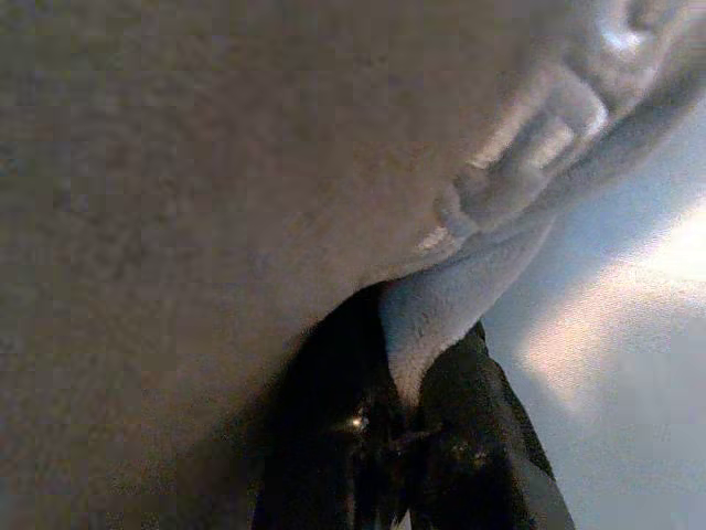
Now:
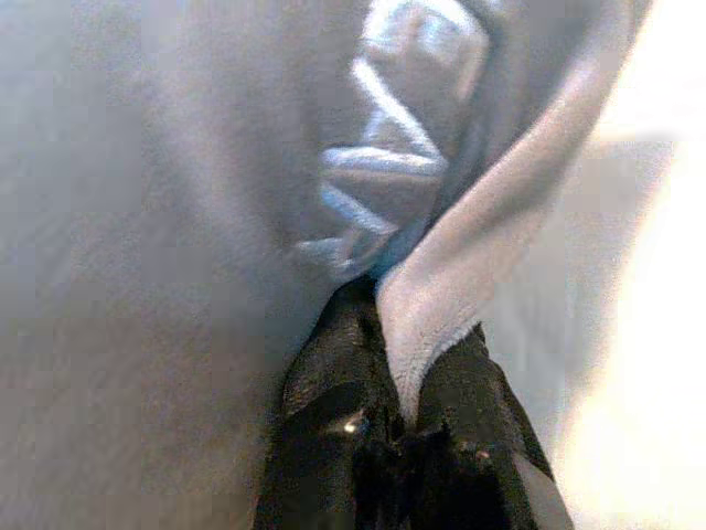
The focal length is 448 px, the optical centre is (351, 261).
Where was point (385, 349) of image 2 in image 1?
moved
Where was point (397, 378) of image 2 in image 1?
moved
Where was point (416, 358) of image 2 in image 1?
moved
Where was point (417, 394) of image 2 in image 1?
moved
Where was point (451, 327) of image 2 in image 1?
moved
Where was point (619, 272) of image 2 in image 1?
out of view
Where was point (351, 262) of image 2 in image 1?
moved
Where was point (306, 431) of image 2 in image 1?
on the gripper
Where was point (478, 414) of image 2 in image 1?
on the gripper
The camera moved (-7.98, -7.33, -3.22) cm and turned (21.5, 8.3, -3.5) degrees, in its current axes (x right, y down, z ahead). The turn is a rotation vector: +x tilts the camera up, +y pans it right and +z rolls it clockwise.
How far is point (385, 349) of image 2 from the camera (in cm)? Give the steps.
Same point in image 1: it moved, so can't triangulate
Depth ≈ 6.8 cm
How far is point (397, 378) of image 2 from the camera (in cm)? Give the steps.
Same point in image 1: it moved, so can't triangulate
Depth ≈ 6.5 cm
